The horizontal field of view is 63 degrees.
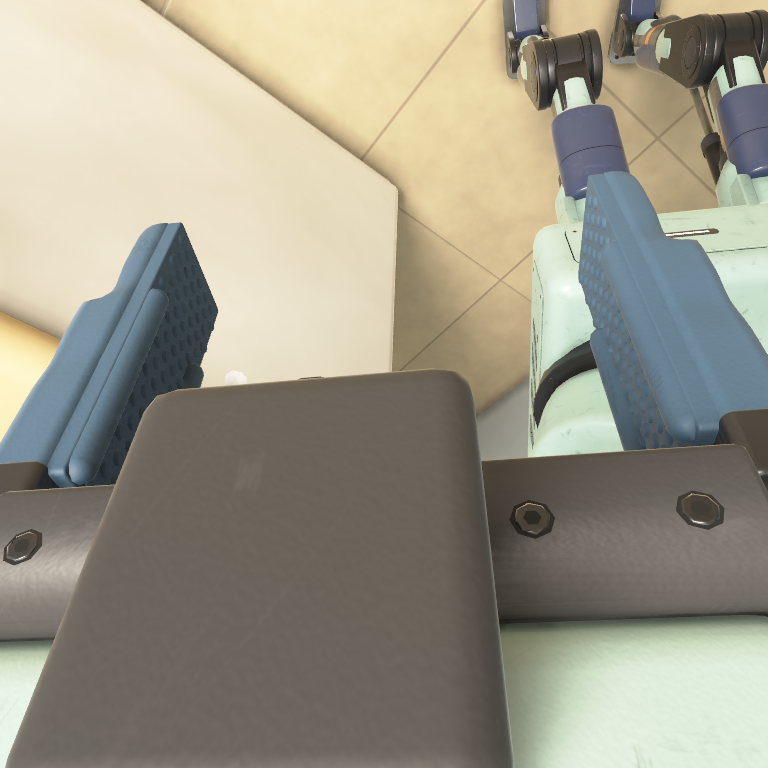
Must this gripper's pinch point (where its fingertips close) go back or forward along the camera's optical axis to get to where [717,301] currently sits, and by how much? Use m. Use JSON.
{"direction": "back", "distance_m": 0.051}

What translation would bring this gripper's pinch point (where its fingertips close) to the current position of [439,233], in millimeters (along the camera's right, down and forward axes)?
(128, -315, 1286)

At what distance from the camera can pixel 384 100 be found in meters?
1.230

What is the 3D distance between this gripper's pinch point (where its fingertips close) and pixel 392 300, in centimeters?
90.8

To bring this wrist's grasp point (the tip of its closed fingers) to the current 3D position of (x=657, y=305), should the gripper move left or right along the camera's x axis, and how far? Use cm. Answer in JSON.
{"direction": "right", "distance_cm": 4.6}

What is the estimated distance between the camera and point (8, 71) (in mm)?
785

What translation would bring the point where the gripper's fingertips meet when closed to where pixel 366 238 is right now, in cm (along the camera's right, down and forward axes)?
(-3.2, -22.8, 96.4)

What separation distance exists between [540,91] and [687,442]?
797 millimetres

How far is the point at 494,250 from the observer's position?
4.816 ft

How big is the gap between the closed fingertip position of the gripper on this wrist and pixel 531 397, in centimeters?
47.0

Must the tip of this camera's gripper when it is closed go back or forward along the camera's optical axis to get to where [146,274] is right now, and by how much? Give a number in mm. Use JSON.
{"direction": "back", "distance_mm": 20}

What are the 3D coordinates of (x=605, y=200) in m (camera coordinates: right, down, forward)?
(0.047, -0.039, 0.131)

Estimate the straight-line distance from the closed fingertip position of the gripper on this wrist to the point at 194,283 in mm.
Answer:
48

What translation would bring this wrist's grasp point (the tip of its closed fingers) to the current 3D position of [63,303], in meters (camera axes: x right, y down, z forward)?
(-0.331, -0.049, 0.487)

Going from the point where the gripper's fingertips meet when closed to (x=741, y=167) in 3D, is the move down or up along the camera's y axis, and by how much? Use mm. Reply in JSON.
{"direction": "up", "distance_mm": 198}

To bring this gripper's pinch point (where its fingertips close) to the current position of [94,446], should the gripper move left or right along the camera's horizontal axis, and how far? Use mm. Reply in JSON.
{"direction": "left", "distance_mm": 48}

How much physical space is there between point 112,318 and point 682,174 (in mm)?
1445

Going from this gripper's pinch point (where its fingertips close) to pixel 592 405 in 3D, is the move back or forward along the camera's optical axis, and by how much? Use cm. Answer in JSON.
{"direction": "forward", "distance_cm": 27.7}

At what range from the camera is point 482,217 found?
1407 millimetres

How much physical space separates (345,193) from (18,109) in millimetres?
554
